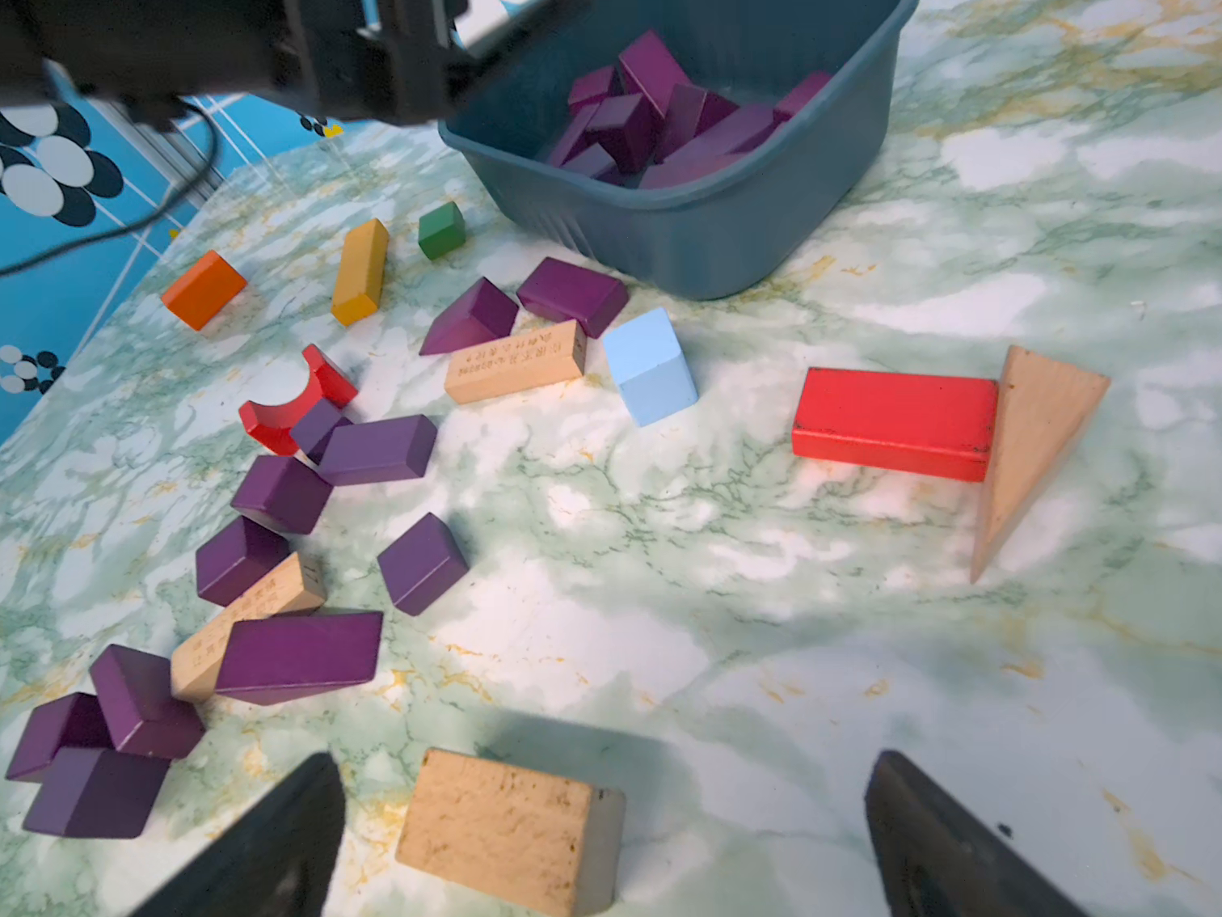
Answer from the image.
- In the wrist camera's frame, what's the left/right, up/down and forward/back translation from the light-blue block at pixel 648,364 to the tan wedge at pixel 1036,434? No need to be exact.
- 0.10 m to the right, then 0.03 m down, then 0.07 m back
- Which direction, right or left, gets the tan block at pixel 503,830 over to the red bar?
- right
- Pretend the robot grabs the orange block at pixel 202,290 and brings it to the tan block at pixel 503,830. Does the gripper carry it left or right in the frame?
- right
- Looking at the orange block at pixel 202,290, would the tan block at pixel 503,830 have to come closer to the camera or go farther from it to end up there?
- farther
- If someone slid the tan block at pixel 503,830 over to the light-blue block at pixel 648,364, would it travel up or down in the frame?
- up
